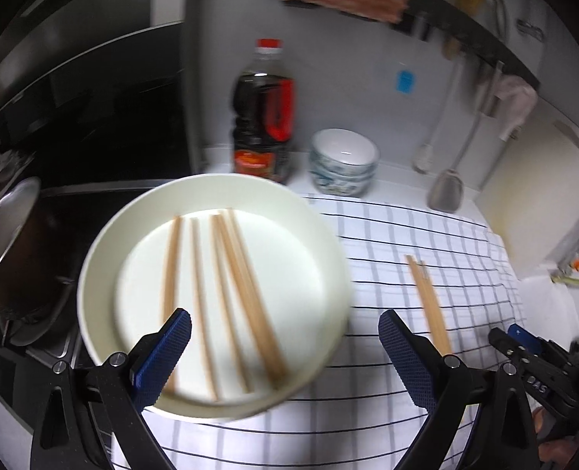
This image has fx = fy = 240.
Am I right that point (181, 163) is closer to the camera than point (379, 144), or not? (Y/N)
Y
Am I right that point (236, 253) is closer to the camera than point (447, 172), or not? (Y/N)
Y
Am I right that point (329, 180) is closer to the camera than point (389, 416), or not? (Y/N)
N
What's the spatial distance between point (379, 144) and point (447, 172)?
About 16.2 cm
I want to know how far point (194, 272) is from the camera.
About 26.8 cm
